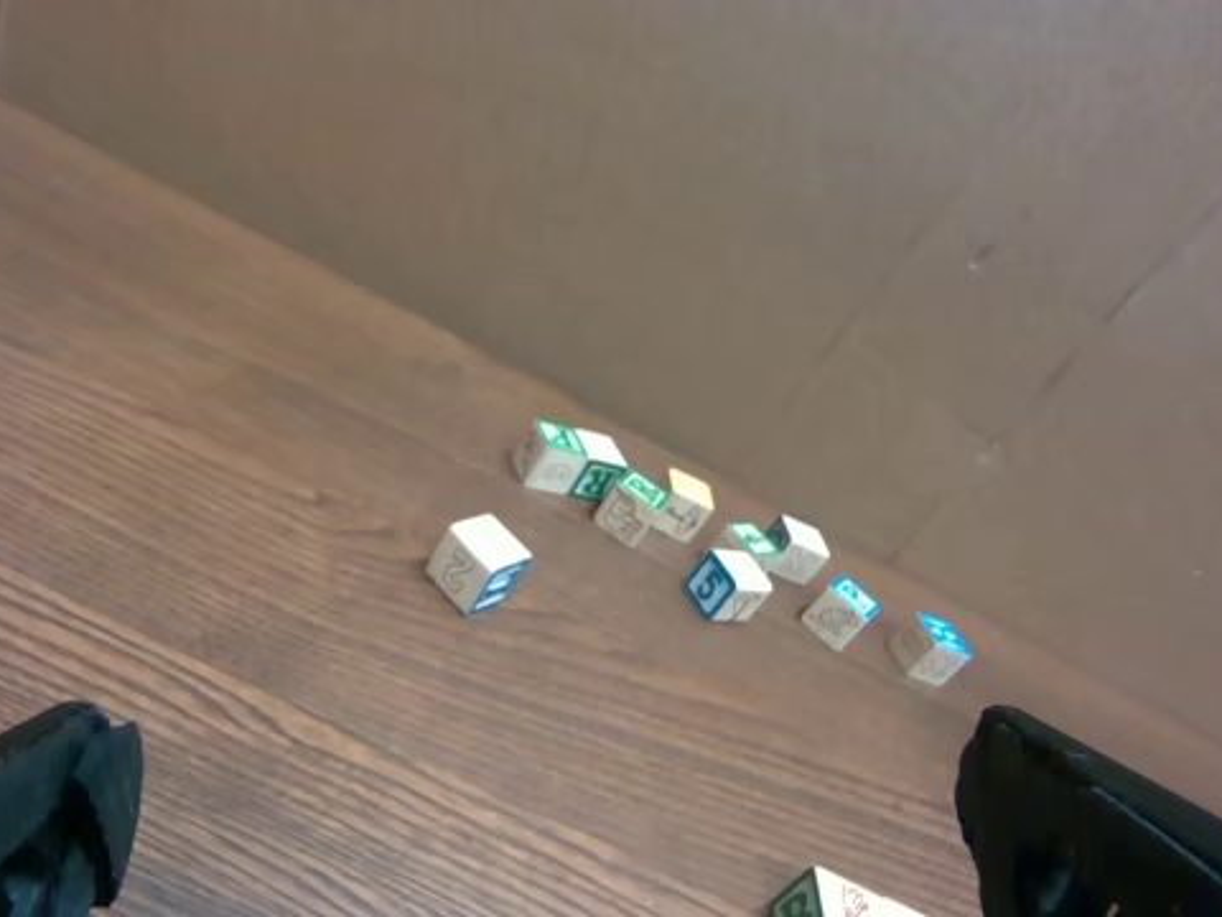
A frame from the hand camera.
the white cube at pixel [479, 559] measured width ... 40 millimeters
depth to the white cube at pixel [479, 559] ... 361 millimeters
